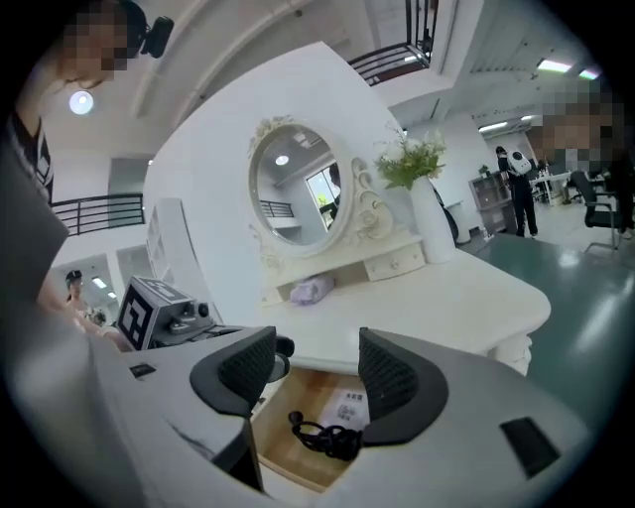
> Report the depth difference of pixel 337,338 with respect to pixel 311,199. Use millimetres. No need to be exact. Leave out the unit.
-367
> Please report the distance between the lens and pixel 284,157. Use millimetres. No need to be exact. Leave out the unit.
628
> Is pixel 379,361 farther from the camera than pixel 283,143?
no
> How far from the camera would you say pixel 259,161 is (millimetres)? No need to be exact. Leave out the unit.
672
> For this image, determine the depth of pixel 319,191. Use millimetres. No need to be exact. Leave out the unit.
599
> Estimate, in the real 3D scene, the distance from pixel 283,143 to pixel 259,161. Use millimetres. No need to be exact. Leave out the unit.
159
